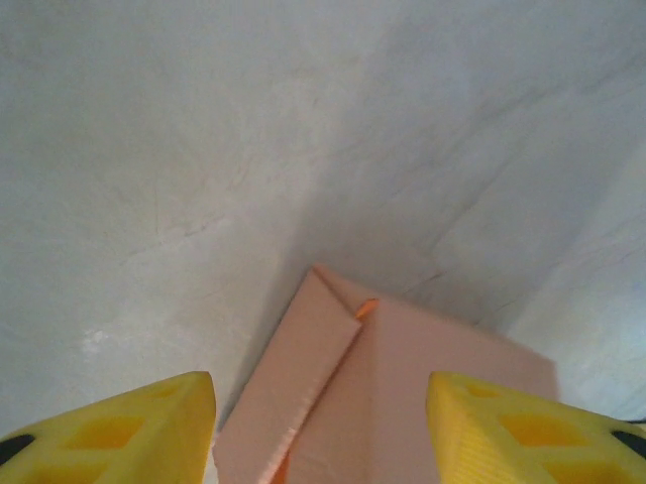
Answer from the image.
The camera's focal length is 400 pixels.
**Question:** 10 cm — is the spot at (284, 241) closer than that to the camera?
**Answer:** No.

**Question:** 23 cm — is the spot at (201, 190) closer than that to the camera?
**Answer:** Yes.

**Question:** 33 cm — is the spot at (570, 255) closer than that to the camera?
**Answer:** Yes.

